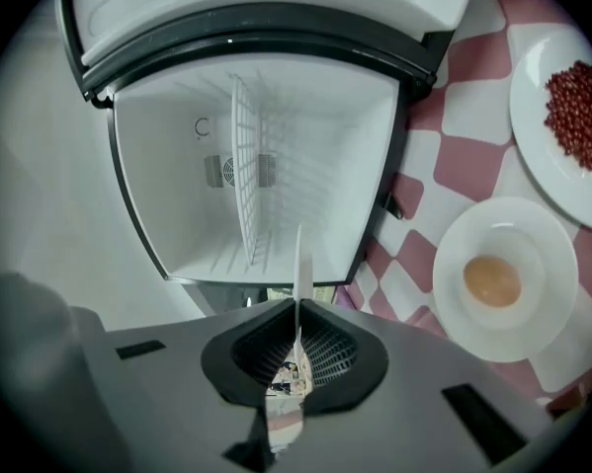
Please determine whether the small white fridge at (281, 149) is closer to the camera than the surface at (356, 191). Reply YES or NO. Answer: NO
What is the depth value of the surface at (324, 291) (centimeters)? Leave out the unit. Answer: 50.1
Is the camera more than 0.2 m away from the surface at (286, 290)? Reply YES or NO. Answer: YES
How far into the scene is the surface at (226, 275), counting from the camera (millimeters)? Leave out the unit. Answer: 306
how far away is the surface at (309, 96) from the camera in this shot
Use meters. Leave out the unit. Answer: 0.208
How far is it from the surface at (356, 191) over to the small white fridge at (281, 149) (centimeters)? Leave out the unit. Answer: 22.2
